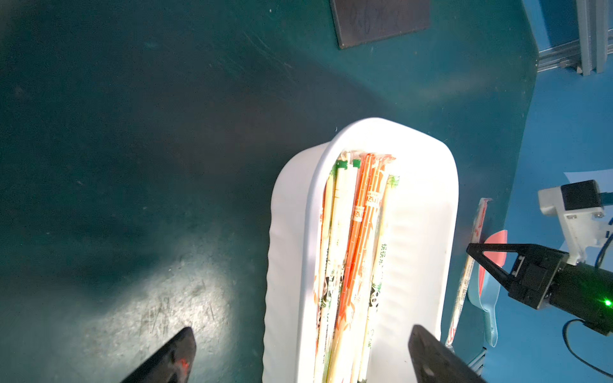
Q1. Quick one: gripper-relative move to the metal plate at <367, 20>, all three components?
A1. right by 53 mm, up by 132 mm, forward by 158 mm

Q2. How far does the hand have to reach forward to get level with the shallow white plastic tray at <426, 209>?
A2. around 106 mm

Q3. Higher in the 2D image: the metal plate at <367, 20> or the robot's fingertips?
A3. the metal plate at <367, 20>

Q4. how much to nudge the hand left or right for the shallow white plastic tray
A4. right by 111 mm

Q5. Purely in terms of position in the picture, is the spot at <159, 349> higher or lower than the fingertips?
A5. lower

